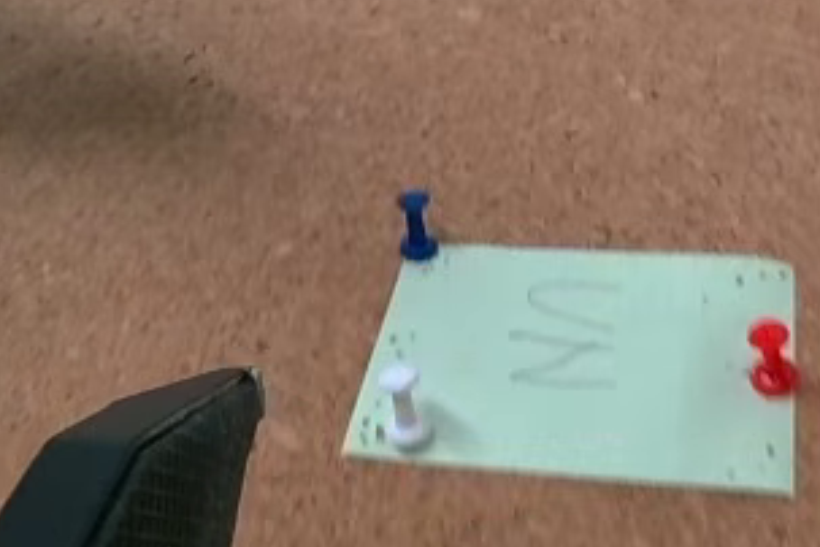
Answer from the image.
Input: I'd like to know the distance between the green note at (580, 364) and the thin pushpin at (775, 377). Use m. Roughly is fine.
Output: 0.03 meters
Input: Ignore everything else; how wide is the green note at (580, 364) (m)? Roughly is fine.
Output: 0.07 meters
